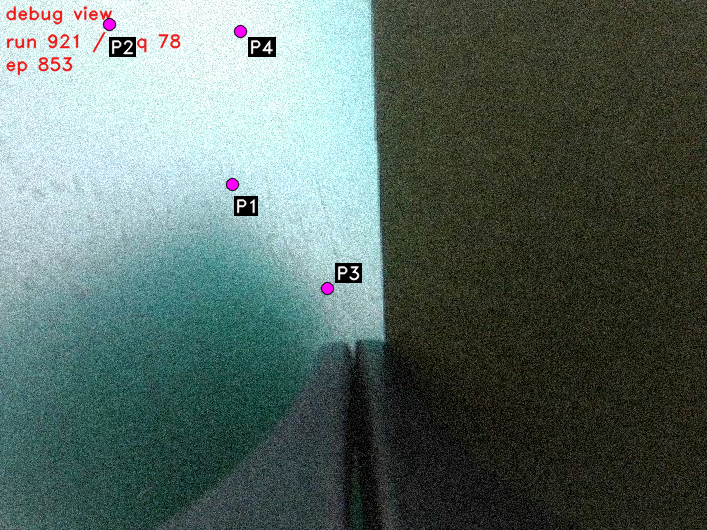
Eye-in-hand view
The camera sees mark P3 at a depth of 14.7 inches.
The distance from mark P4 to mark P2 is 3.7 inches.
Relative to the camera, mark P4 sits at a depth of 15.2 inches.
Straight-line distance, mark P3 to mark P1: 3.7 inches.
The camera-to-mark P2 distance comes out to 12.5 inches.
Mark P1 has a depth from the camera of 13.6 inches.
